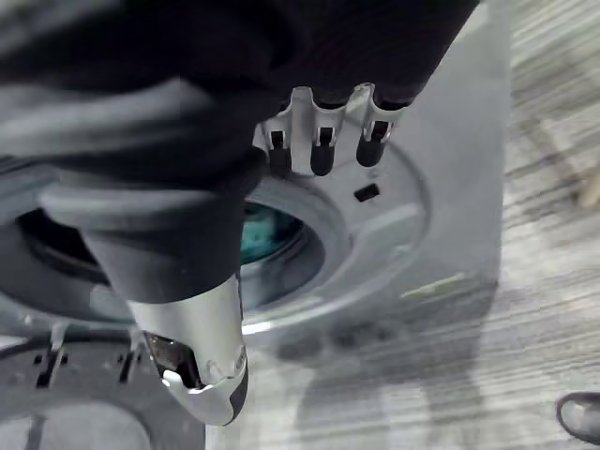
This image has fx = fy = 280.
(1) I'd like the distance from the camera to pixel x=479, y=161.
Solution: 238 millimeters
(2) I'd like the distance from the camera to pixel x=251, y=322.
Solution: 518 millimeters
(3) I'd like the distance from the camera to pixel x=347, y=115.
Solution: 180 millimeters
